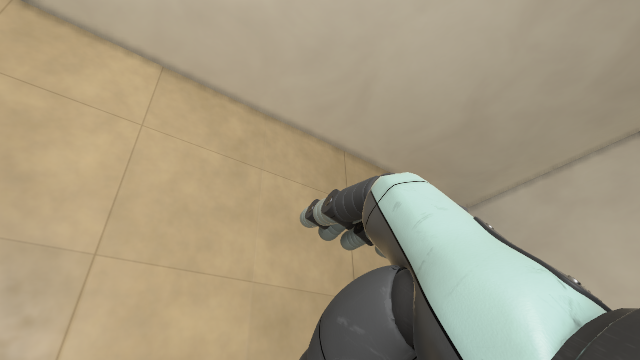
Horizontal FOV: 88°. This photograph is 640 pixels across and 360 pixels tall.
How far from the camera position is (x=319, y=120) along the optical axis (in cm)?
153.8

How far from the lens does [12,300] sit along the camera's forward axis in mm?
731

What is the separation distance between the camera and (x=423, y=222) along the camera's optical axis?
102mm

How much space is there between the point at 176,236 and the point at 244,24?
0.735 m

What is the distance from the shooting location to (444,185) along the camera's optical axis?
6.682 feet

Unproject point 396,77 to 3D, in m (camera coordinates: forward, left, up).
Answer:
(1.340, -0.307, 0.412)

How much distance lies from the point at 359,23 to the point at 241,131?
1.997ft

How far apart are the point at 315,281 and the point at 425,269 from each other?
3.966 feet

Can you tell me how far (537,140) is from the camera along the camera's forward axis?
5.556 feet

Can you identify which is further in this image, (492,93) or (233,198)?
(492,93)

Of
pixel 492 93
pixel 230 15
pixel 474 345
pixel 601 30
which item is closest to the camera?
pixel 474 345

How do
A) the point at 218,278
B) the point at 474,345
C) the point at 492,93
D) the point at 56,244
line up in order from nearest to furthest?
1. the point at 474,345
2. the point at 56,244
3. the point at 218,278
4. the point at 492,93

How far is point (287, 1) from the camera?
1075 millimetres

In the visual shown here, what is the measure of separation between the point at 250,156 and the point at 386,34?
68.0 centimetres

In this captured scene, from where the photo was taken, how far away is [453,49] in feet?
4.060

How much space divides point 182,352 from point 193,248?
0.285 metres

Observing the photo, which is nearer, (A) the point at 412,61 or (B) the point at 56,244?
(B) the point at 56,244

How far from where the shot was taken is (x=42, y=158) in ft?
2.921

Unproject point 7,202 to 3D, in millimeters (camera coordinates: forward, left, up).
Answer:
(804, 753, -54)

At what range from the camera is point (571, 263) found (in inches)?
67.14

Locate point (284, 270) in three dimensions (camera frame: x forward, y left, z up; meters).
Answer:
(1.184, 0.126, -0.321)

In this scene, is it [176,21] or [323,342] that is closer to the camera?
[323,342]

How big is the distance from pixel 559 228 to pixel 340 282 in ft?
4.303
